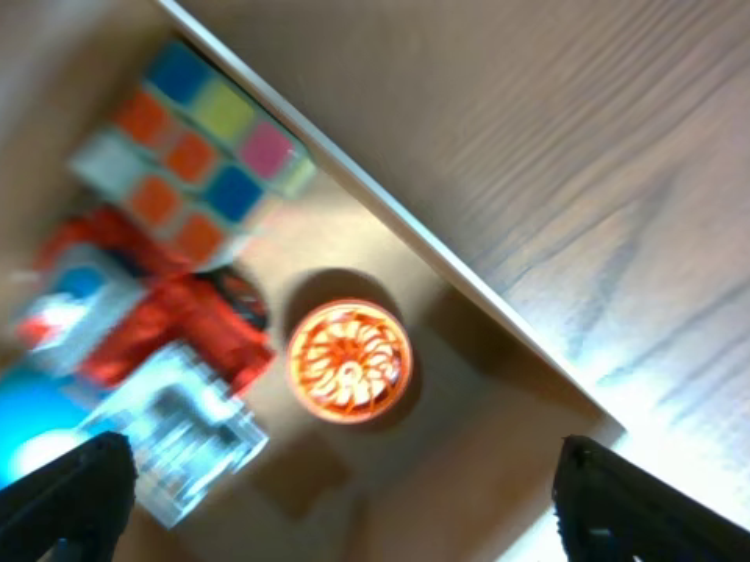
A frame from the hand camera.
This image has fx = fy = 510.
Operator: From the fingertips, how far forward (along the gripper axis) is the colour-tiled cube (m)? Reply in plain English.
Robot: Along the tool axis, the colour-tiled cube sits beyond the tool tip by 0.098 m.
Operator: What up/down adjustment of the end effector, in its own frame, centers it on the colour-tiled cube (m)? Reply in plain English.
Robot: Seen from the wrist camera, the colour-tiled cube sits off the gripper axis vertically, at 0.041 m up.
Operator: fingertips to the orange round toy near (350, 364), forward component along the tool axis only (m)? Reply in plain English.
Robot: The fingertips would draw level with the orange round toy near (350, 364) after a forward move of 0.105 m.
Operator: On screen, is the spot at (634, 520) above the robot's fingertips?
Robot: No.
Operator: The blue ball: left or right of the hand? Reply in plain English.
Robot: To line up with the blue ball, the gripper must shift left.
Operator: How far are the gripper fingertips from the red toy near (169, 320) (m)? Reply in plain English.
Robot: Distance from the claw tips to the red toy near (169, 320) is estimated at 0.096 m.
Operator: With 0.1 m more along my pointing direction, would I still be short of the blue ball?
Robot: No
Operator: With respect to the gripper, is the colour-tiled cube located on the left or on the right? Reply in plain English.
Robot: To bring the tool in line with the colour-tiled cube, nudge it left.
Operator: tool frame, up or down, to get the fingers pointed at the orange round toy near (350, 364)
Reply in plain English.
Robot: In the end effector's frame, the vertical direction toward the orange round toy near (350, 364) is down.
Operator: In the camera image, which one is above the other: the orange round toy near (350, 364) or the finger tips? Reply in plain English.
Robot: The orange round toy near (350, 364) appears above the finger tips in the camera image.
